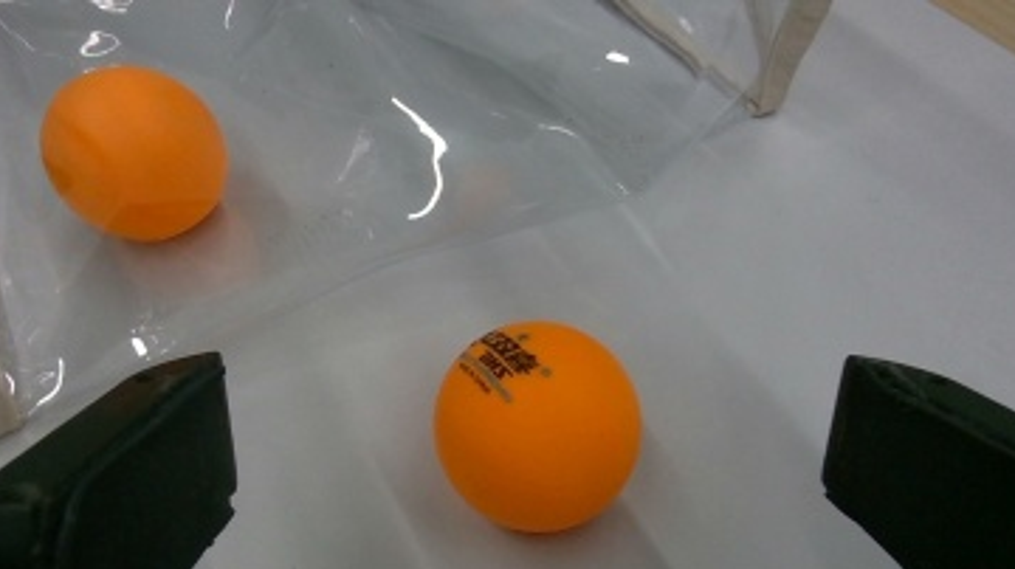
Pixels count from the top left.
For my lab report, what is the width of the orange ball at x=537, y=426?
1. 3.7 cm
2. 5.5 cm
1. 3.7 cm
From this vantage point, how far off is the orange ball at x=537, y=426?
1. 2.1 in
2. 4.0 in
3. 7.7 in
2. 4.0 in
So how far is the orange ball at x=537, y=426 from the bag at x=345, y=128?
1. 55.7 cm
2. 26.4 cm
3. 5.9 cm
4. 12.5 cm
4. 12.5 cm
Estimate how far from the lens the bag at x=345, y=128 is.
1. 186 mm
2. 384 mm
1. 186 mm
